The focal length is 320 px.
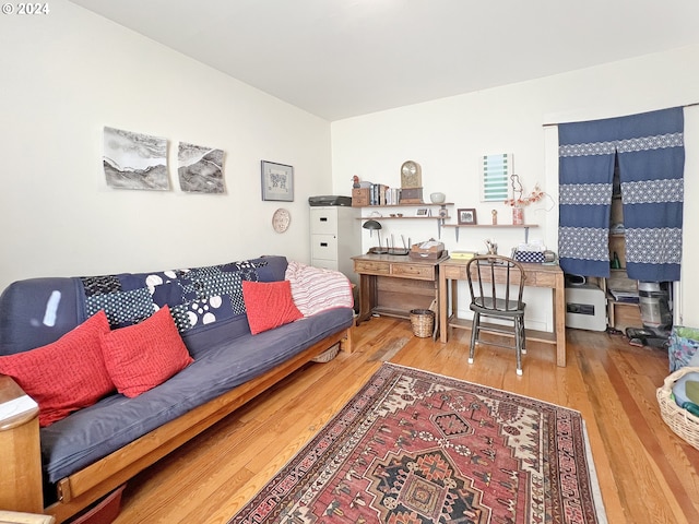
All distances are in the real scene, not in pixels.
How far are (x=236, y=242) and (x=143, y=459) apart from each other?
1.86m

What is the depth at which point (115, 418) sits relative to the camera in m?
1.31

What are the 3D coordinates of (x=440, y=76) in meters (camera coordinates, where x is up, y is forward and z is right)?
(1.70, 2.92, 0.84)

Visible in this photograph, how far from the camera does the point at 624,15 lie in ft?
6.78

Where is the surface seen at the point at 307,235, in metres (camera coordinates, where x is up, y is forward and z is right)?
(0.32, 3.77, -0.50)

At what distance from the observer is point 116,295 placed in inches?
72.5

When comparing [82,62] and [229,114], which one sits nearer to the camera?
[82,62]

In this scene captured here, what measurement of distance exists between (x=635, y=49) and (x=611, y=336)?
2.47m

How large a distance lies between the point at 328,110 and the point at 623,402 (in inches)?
147

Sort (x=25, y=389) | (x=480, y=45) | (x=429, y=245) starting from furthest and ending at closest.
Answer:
(x=429, y=245) > (x=480, y=45) > (x=25, y=389)

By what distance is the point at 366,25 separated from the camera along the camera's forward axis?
2.12 m

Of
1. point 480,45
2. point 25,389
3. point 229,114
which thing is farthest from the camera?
point 229,114

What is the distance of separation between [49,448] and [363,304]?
287 cm

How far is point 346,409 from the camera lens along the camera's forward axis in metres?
2.01

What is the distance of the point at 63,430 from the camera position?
3.97 feet

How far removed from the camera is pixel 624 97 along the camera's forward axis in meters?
2.71

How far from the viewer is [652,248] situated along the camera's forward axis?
268cm

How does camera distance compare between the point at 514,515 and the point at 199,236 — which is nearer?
the point at 514,515

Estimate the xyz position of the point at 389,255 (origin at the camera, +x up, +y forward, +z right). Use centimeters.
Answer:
(7, 360, 45)

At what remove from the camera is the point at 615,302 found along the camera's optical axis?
3092mm

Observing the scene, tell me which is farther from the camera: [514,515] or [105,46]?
[105,46]

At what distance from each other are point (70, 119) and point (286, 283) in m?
1.72

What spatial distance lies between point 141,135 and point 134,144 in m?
0.08
